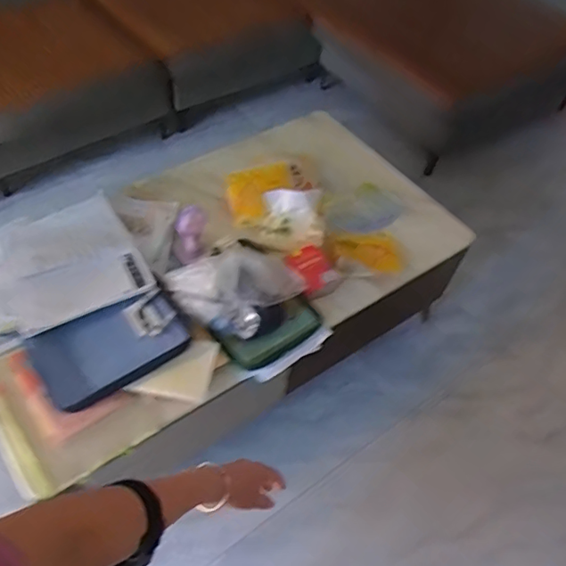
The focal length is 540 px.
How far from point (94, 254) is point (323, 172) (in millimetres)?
696

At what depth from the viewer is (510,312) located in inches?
75.30

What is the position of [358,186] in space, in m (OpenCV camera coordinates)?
(0.216, -0.274, 1.596)

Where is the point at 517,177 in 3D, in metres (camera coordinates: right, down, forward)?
(0.993, -0.441, 2.391)

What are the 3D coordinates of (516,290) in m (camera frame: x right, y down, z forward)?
(0.836, 0.030, 1.989)

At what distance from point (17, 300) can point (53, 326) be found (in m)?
0.152

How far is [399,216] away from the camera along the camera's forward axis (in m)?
1.548

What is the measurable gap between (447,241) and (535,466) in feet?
2.424

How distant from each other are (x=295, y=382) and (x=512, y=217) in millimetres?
1389

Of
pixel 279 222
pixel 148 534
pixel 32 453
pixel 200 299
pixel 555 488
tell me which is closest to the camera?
pixel 148 534

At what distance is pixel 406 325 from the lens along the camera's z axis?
5.836 ft

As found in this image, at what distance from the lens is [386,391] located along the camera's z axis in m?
1.685

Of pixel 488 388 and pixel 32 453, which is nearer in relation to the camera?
pixel 32 453

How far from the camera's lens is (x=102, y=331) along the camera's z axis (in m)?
1.140

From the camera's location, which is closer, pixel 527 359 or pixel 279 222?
pixel 279 222

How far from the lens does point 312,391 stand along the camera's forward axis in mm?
1593

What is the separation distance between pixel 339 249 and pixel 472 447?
0.783m

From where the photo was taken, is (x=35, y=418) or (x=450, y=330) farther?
(x=450, y=330)

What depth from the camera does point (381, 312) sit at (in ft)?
4.793

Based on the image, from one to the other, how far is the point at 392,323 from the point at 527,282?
0.723 meters

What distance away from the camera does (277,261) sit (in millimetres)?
1220

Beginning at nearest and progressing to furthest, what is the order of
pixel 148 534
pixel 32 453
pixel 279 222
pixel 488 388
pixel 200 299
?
pixel 148 534 → pixel 32 453 → pixel 200 299 → pixel 279 222 → pixel 488 388

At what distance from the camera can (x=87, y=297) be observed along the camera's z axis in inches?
46.25
